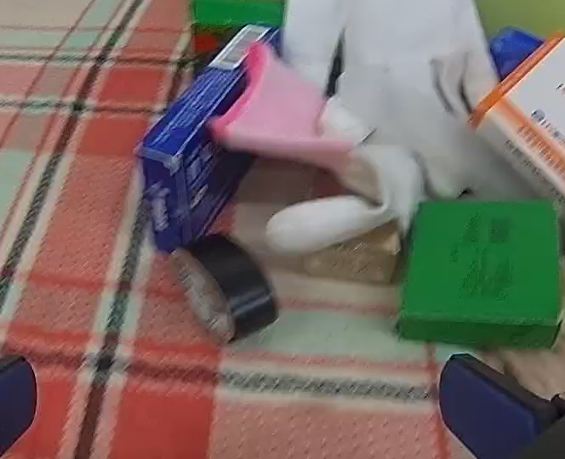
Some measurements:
Query: Camera-to-pixel (78, 98) range? Measure in millimetres.
Result: 337
Query: Which of these is closer to the viewer: pixel (267, 269) or pixel (83, 138)?
Result: pixel (267, 269)
Query: Quick one: depth of pixel (170, 55)? Measure in millimetres.
Result: 371
Query: Find the real distance, not the image one, between pixel (267, 269) and pixel (170, 55). Measure in millimetres.
Result: 176
Query: How far into the scene is pixel (437, 9), counting from the camera? Measure in millimetres.
Result: 296
Query: From the camera's point of view, is pixel (361, 21) more than 500 millimeters away? Return a boolean.
Result: false
Query: what is distance between pixel (390, 72) and pixel (361, 21)
Measure in millimetres.
Result: 30
